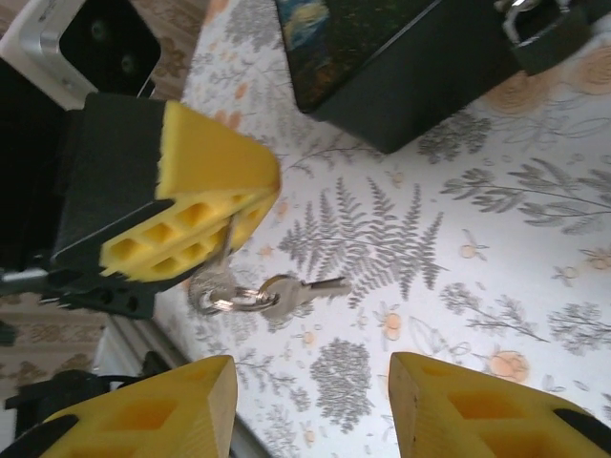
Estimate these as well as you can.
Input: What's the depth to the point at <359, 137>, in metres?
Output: 0.251 metres.
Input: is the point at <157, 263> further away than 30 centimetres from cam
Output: No.
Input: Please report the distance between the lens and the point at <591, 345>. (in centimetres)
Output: 17.2 centimetres.
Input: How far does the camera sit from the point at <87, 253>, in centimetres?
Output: 10.9 centimetres.
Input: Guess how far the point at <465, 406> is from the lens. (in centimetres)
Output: 7.2 centimetres.
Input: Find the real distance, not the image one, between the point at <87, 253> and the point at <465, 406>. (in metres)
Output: 0.106 metres.
